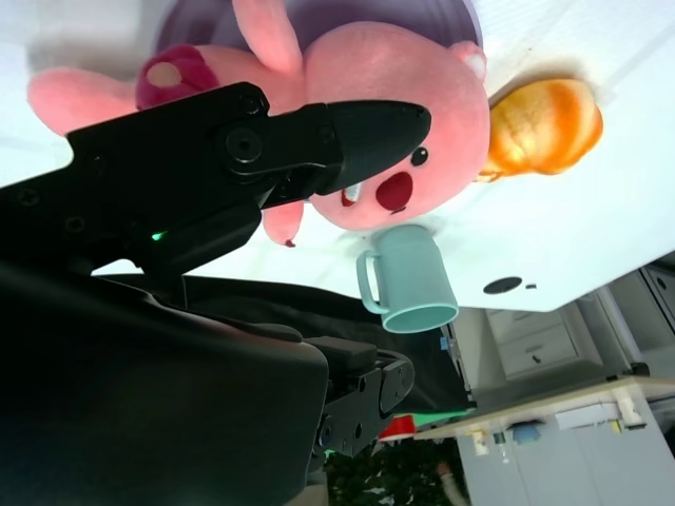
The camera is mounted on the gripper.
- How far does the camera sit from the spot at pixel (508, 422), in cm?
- The spot at pixel (508, 422) sits about 204.4 centimeters away.
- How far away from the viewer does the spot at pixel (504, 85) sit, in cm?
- 29.5 centimeters or so.
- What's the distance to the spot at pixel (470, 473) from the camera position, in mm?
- Around 2382 millimeters.
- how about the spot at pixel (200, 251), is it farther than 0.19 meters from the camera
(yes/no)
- no
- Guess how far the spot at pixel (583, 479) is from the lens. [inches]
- It's about 74.4 inches away.
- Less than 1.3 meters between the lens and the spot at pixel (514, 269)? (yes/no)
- yes
